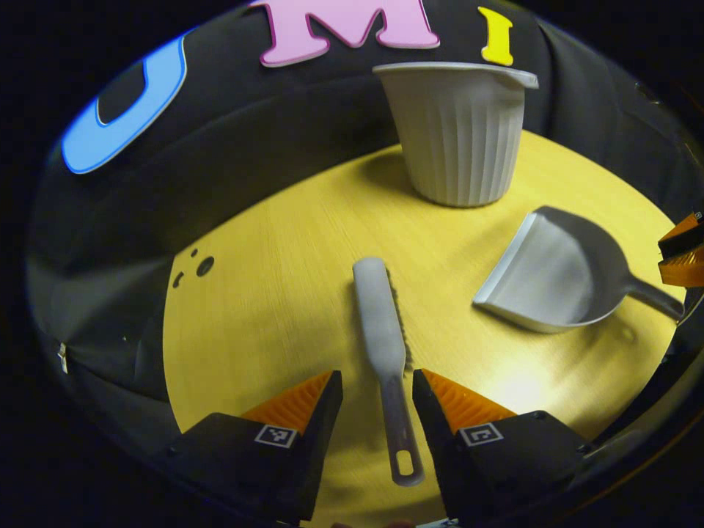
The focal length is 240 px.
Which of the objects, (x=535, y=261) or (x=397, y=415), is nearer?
(x=397, y=415)

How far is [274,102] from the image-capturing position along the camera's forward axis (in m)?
0.277

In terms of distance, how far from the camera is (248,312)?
304mm

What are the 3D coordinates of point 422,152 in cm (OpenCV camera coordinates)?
(8.7, -16.4, 26.0)

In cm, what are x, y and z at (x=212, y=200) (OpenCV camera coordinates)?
(-28.2, -14.3, 39.4)

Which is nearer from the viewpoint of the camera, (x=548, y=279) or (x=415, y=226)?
(x=548, y=279)

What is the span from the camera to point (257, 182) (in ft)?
1.355

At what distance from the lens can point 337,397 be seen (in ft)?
0.418

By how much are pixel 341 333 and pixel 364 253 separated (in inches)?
4.99

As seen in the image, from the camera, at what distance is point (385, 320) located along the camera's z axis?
0.189 m

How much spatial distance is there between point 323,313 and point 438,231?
198mm

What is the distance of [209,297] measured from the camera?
0.344 metres

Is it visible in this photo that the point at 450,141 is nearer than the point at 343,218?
Yes

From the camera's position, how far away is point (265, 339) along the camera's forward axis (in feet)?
0.884

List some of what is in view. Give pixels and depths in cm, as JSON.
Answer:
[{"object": "small broom", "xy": [382, 323], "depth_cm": 18.7}, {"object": "yellow wood-grain counter", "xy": [273, 292], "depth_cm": 31.5}]

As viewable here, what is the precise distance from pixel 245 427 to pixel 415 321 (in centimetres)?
20.7

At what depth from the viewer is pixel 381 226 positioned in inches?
13.48

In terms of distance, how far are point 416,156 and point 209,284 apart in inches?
16.00
